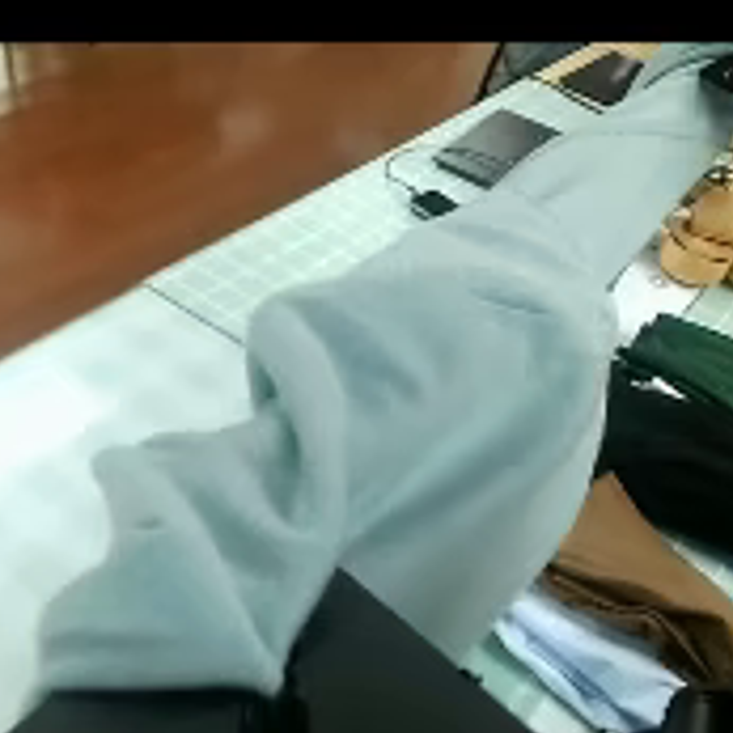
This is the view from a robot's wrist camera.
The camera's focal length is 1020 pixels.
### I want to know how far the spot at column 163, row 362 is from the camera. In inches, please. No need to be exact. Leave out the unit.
44

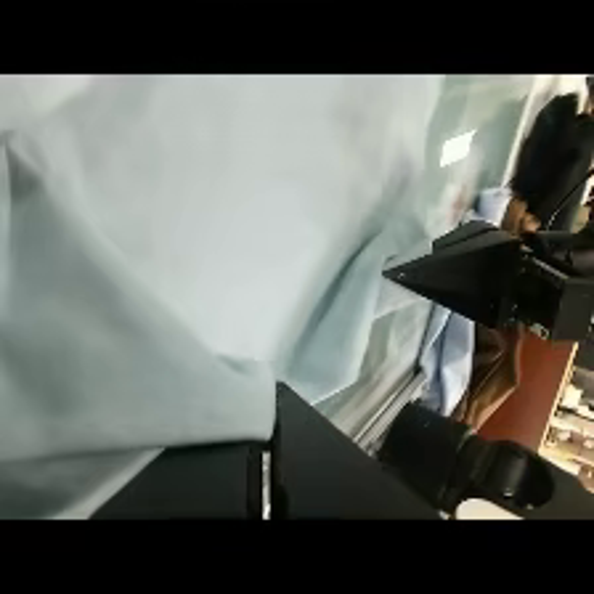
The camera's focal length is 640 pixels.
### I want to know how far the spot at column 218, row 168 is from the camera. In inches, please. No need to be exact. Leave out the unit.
10

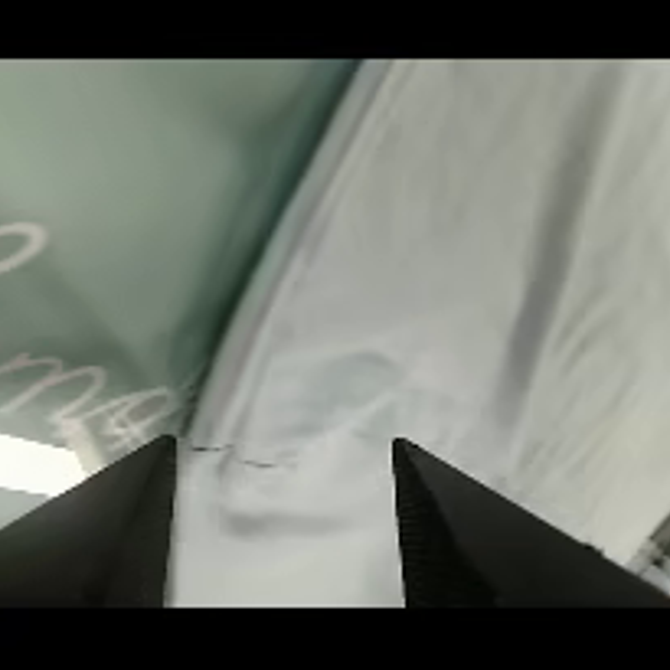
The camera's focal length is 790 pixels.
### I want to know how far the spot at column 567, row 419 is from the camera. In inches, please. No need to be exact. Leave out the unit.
15

